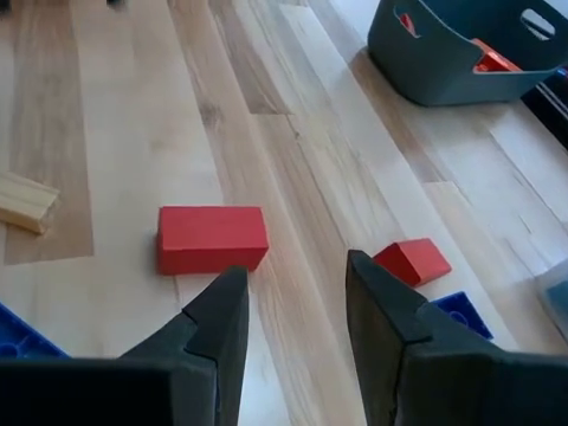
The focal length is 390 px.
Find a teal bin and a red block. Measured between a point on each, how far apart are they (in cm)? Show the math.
Teal bin: pixel (426, 58), depth ~ 35.6 cm
Red block: pixel (211, 237), depth ~ 21.2 cm
Difference in the image plane ~ 24.6 cm
Depth difference = 35.6 - 21.2 = 14.4 cm
Total distance = sqrt(difference in the image plane**2 + depth difference**2) = sqrt(24.6**2 + 14.4**2) = 28.5 cm
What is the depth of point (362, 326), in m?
0.08
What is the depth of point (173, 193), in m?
0.26
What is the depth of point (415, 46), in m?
0.36
